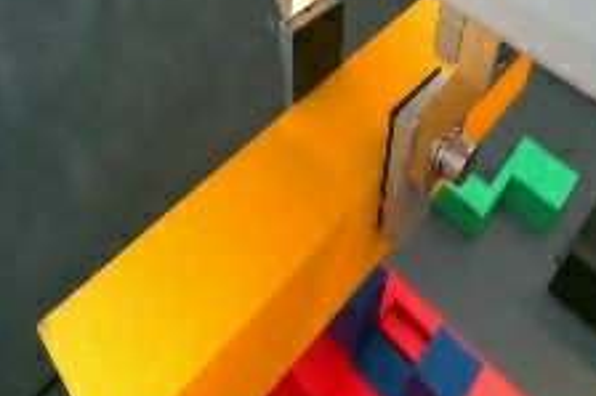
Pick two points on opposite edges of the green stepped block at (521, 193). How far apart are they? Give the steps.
Actual size: about 11.9 cm
Edge pixels: (462, 229), (569, 165)
Apparent size = sqrt((569 - 462)^2 + (229 - 165)^2) = 125 px
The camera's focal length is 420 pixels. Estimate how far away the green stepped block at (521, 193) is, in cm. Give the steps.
Depth = focal length * actual size / apparent size = 420 * 11.9 / 125 = 40.0 cm
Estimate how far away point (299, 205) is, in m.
0.129
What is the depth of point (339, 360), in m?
0.297
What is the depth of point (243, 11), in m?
0.413
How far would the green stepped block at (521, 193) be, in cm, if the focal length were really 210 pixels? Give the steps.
Depth = focal length * actual size / apparent size = 210 * 11.9 / 125 = 20.0 cm
